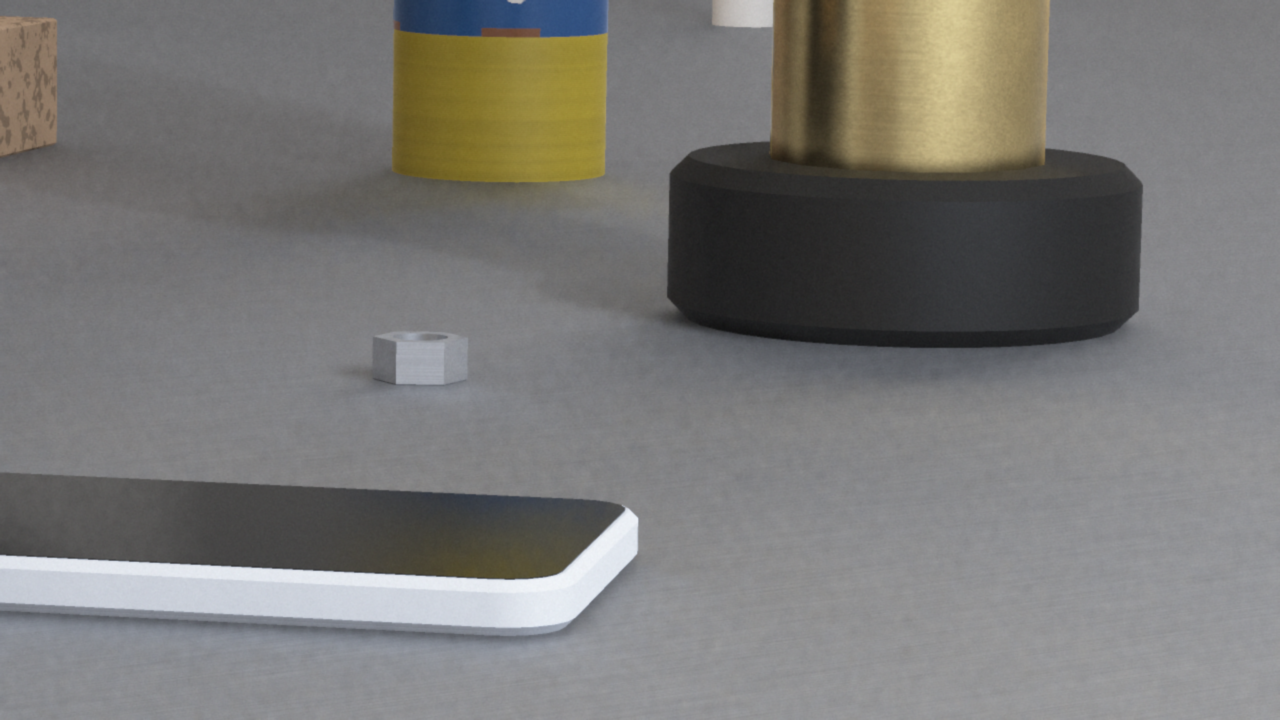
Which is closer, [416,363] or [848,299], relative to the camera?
[416,363]

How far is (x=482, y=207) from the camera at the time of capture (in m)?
1.28

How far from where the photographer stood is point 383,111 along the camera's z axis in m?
1.57

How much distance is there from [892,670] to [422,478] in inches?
6.90

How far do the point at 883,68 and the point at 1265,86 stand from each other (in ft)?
2.45

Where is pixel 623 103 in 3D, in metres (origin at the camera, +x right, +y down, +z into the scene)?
(-0.005, -0.085, 1.622)

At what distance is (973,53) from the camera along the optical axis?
1028 millimetres

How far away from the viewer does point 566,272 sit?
113.8 centimetres

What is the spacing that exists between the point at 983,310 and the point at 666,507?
0.22 meters

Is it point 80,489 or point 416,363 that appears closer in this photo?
point 80,489

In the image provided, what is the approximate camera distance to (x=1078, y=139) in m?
1.52

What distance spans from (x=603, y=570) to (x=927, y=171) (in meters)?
0.32

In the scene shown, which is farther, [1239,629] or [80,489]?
[80,489]

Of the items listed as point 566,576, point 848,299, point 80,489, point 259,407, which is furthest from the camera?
point 848,299

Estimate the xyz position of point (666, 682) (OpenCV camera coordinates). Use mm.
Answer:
(4, 44, 663)

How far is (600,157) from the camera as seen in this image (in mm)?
1369

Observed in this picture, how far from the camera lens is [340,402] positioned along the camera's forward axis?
92.1cm

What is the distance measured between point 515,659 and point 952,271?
34.9 centimetres

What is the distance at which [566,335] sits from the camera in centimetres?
102.5

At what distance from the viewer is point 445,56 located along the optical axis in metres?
1.35

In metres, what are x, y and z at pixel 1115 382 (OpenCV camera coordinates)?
(0.094, 0.004, 0.970)

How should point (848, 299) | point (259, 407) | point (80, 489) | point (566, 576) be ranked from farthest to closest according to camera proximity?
point (848, 299) > point (259, 407) > point (80, 489) > point (566, 576)

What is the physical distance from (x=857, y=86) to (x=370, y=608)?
0.36m
